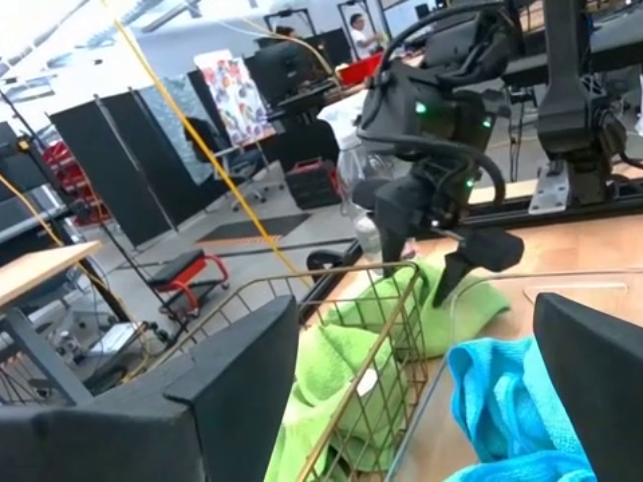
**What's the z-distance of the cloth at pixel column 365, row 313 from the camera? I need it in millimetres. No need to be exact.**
roughly 478 millimeters

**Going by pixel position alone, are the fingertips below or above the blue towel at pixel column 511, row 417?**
above

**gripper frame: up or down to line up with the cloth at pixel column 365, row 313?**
down

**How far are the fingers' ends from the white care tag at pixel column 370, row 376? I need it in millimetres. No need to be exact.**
roughly 241 millimeters

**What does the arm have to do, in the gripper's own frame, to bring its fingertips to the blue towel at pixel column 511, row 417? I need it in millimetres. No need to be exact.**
75 millimeters to the right, 139 millimeters down, 122 millimeters forward

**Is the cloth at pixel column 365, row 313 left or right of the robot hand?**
left

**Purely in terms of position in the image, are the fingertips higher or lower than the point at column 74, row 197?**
lower

